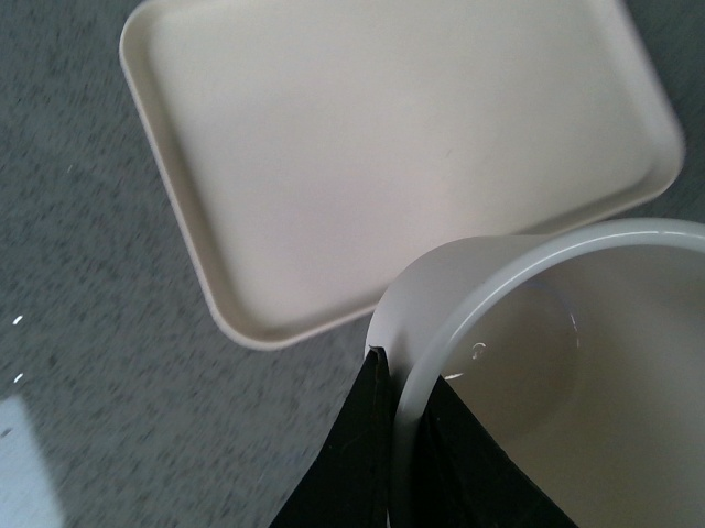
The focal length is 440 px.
[request] What's the depth of the spot at pixel [297, 106] in this frame? Report lengths in centimetres.
[reply] roughly 27.0 centimetres
[request] Could you estimate how far the spot at pixel [153, 360] is from the camera? Report lengths in centimetres.
[reply] roughly 24.6 centimetres
[request] which of the spot at pixel [651, 341] and the spot at pixel [249, 279] does the camera see from farther away
[reply] the spot at pixel [249, 279]
[request] Tell me how far into the scene the spot at pixel [657, 123] sits, measured from the camera. Report lengths in centimetres.
[reply] roughly 27.9 centimetres
[request] The spot at pixel [180, 296] is how far from the camera? Report lengths in centimetres.
[reply] roughly 25.1 centimetres
[request] how far the spot at pixel [249, 279] from the spot at pixel [467, 410]
Report lengths in centimetres.
[reply] roughly 19.6 centimetres
[request] how far away is the spot at pixel [467, 410] from the camera in this shot
Report lengths in centimetres.
[reply] roughly 7.8 centimetres
[request] how far is it the spot at pixel [180, 296] to the spot at pixel [651, 341]
Report lengths in centimetres.
[reply] roughly 22.3 centimetres
